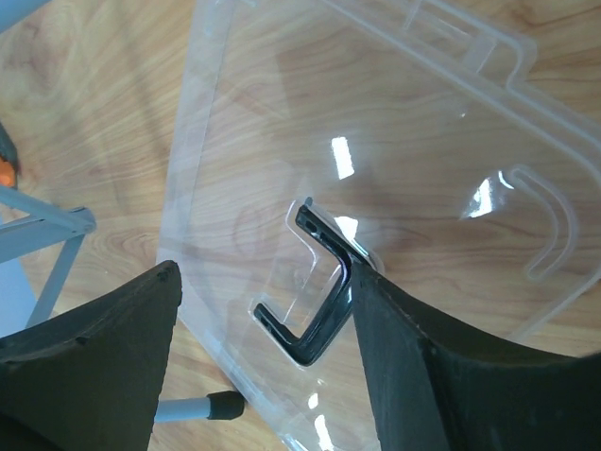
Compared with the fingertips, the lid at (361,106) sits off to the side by 1.4in to the right.
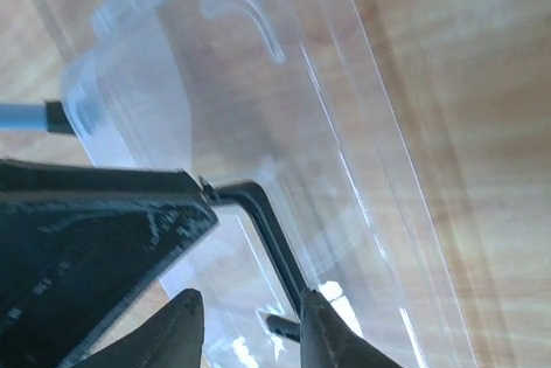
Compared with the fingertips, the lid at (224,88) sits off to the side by 0.4in to the left.
